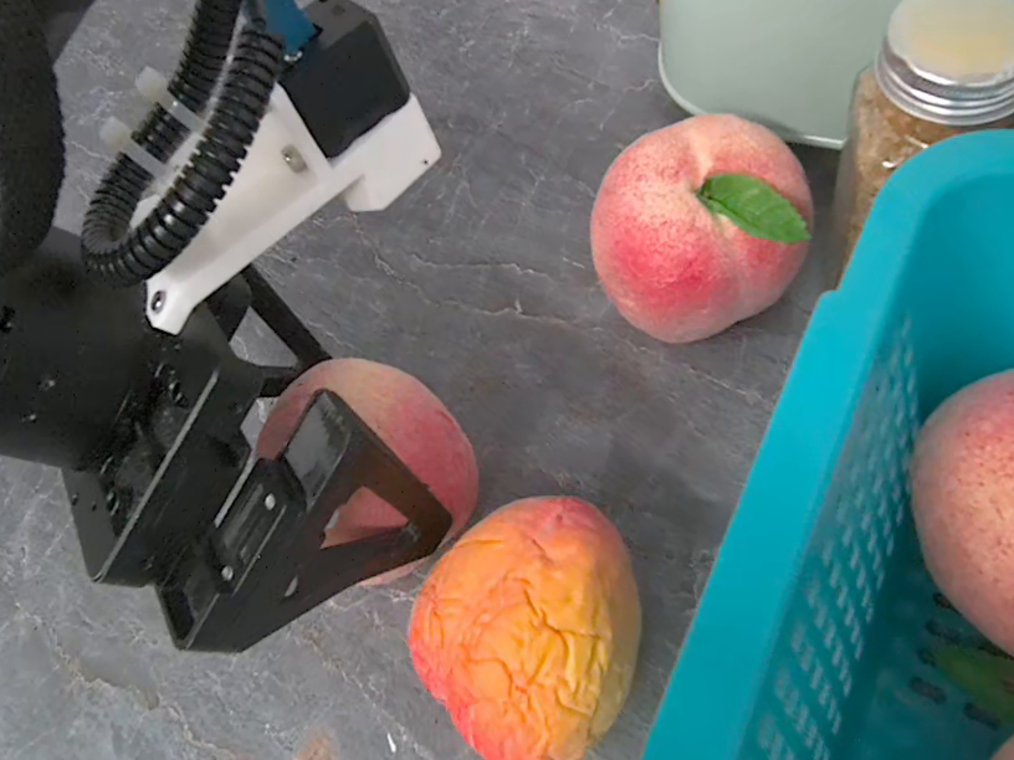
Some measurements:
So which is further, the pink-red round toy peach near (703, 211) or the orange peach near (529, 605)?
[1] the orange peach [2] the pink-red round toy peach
2
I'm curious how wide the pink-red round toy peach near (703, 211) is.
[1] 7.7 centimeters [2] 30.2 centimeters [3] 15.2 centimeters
1
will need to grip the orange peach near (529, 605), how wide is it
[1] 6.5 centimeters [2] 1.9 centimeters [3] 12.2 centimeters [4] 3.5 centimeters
1
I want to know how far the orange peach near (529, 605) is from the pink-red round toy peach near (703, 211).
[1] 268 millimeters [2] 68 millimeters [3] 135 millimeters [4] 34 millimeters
3
